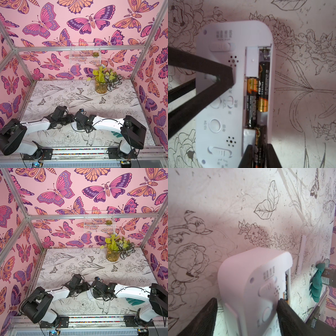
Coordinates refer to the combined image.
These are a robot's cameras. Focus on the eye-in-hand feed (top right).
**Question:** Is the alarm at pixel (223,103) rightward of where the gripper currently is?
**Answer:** No.

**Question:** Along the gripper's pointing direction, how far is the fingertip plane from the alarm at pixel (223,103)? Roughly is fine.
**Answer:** 2 cm.

